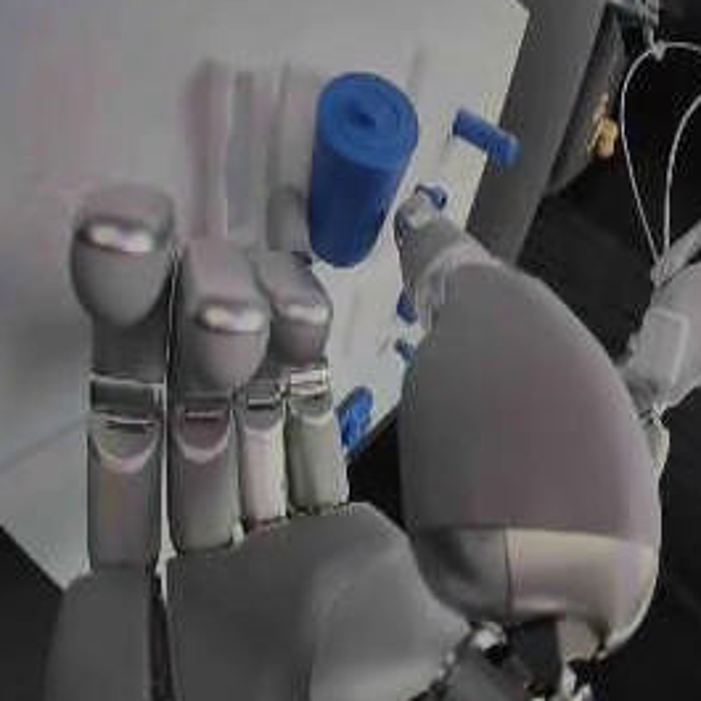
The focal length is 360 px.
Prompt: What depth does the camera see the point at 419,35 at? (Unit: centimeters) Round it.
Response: About 15 cm

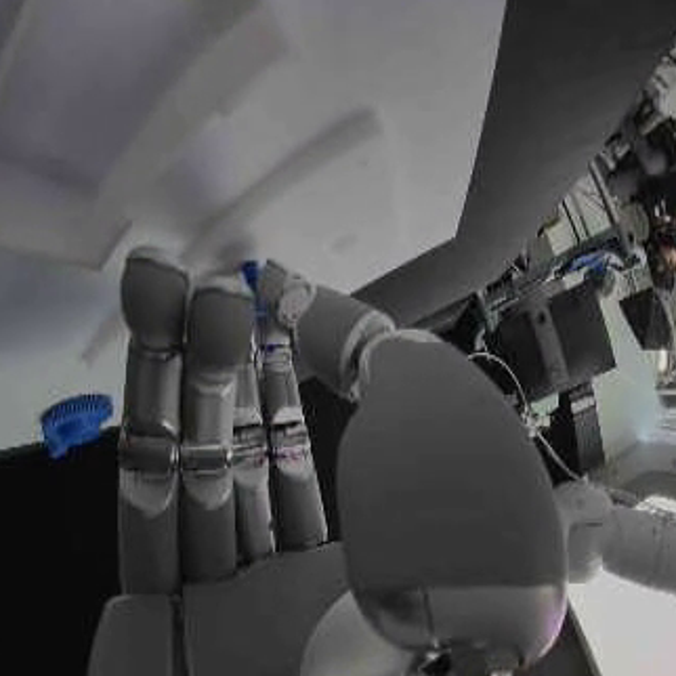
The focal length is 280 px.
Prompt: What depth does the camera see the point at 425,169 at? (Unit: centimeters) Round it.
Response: About 13 cm

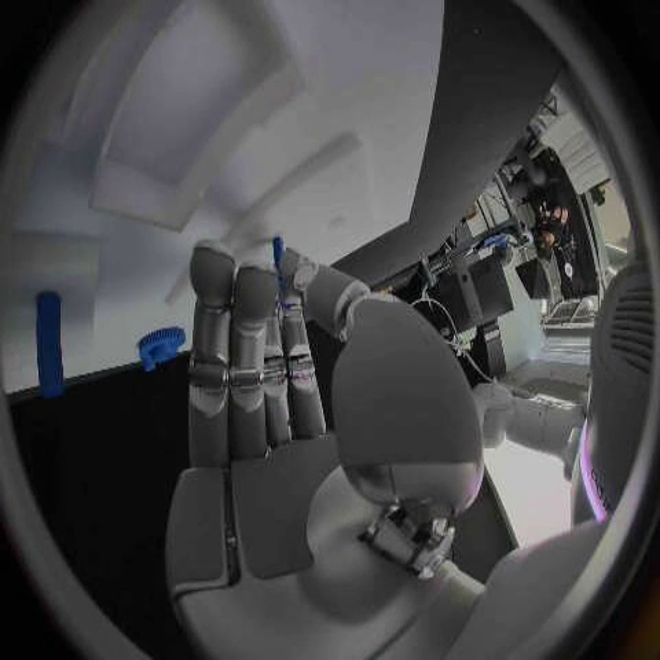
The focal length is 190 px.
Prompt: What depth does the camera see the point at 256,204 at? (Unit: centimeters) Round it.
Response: About 9 cm

